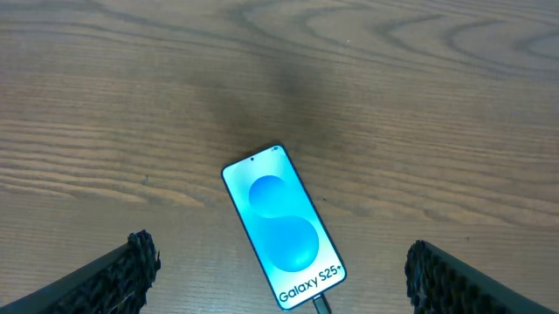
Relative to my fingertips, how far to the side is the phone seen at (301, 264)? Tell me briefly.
Best guess: 20 millimetres right.
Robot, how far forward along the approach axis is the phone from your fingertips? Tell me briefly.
135 millimetres.
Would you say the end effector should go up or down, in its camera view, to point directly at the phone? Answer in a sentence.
The answer is down.
